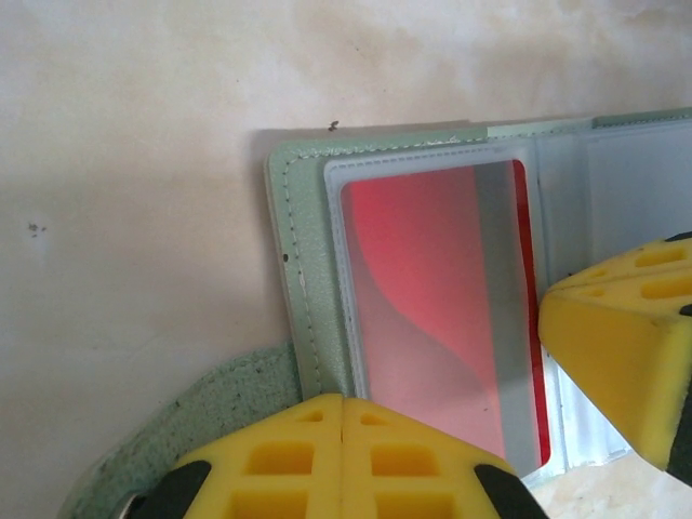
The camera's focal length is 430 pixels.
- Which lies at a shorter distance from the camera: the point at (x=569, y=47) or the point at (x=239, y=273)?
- the point at (x=239, y=273)
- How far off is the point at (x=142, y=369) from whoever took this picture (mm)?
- about 81 millimeters
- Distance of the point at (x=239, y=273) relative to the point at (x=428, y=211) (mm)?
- about 47 millimeters
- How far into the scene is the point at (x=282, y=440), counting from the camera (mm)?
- about 71 millimeters
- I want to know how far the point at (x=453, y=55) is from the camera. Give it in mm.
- about 106 millimeters
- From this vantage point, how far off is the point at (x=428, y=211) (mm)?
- about 102 millimeters
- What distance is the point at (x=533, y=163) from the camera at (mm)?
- about 114 millimeters
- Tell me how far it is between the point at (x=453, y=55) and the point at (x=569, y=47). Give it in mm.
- about 43 millimeters
